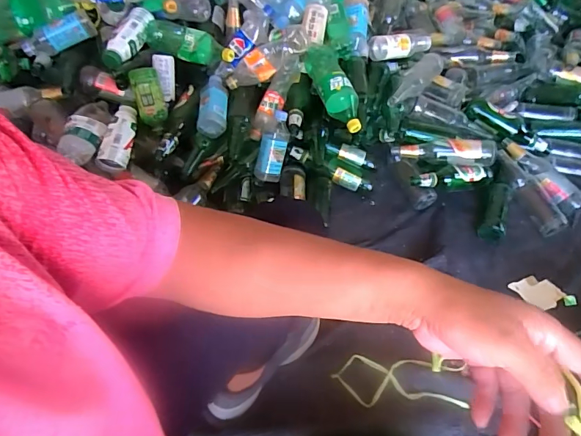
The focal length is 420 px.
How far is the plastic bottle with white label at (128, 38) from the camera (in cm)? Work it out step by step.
Endpoints: (148, 10), (108, 68)
Physical size ~ 16.8 cm
Apparent size = sqrt((148 - 108)**2 + (68 - 10)**2) = 70 px
Distance from the camera = focal length * physical size / apparent size = 420 * 16.8 / 70 = 100.8 cm
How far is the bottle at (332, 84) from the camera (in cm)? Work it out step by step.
Endpoints: (312, 46), (357, 132)
Physical size ~ 23.8 cm
Apparent size = sqrt((357 - 312)**2 + (132 - 46)**2) = 97 px
Distance from the camera = focal length * physical size / apparent size = 420 * 23.8 / 97 = 103.1 cm
